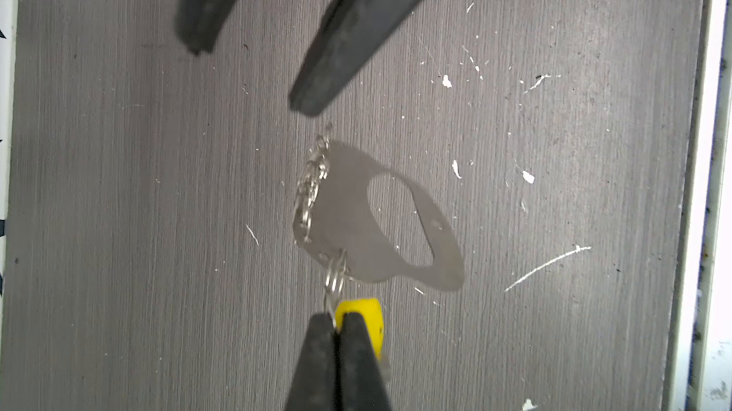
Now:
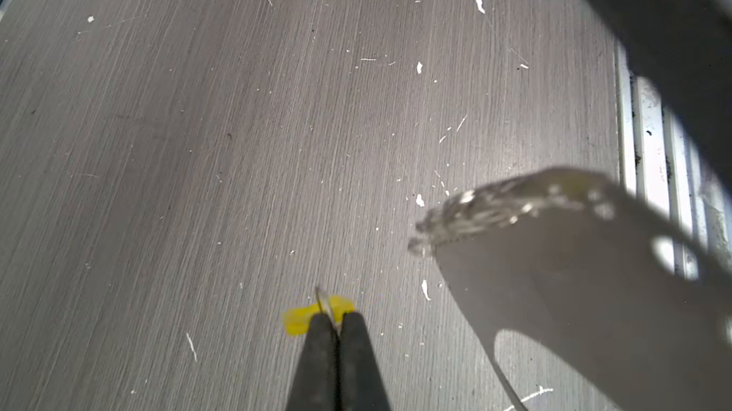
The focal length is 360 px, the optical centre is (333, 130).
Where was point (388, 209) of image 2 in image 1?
[413, 95]
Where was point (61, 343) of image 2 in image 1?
[156, 239]
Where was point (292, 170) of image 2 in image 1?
hidden
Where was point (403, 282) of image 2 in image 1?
[433, 164]
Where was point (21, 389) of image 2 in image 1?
[139, 272]
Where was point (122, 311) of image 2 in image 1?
[192, 213]
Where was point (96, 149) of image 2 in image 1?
[134, 81]
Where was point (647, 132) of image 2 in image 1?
out of view
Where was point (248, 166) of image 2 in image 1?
[269, 74]
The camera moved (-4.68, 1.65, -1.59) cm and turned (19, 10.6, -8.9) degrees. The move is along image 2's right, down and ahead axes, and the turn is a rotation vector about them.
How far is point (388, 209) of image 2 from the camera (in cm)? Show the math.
Match in image 1: (413, 95)
Lens distortion: small
Without the rotation = (413, 95) rotated by (-19, -10.6, 8.9) degrees = (341, 223)
Parallax in x = 341 − 388 = -47 px
Pixels from centre = 341 − 333 = 8 px
Depth = (focal length × move right − pixels from centre × move ahead) ÷ parallax = (360 × (-4.68) − 8 × (-1.59)) ÷ (-47) = (-1684.8 − (-12.72)) ÷ (-47) = -1672.08 ÷ (-47) = 35.6 cm
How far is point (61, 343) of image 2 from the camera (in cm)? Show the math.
Match in image 1: (156, 239)
Lens distortion: small, but non-square pixels can throw off triangulation
Depth by eye ≈ 32.1 cm
